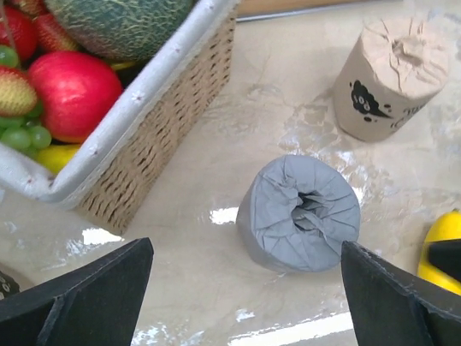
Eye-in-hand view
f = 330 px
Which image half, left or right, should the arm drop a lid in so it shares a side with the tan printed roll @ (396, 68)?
Right
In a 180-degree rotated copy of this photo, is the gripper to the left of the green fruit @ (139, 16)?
Yes
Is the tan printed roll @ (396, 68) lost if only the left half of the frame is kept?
Yes
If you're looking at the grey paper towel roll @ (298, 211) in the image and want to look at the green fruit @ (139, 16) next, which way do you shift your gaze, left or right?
Left
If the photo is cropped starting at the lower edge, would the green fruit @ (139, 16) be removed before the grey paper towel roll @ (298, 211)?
No
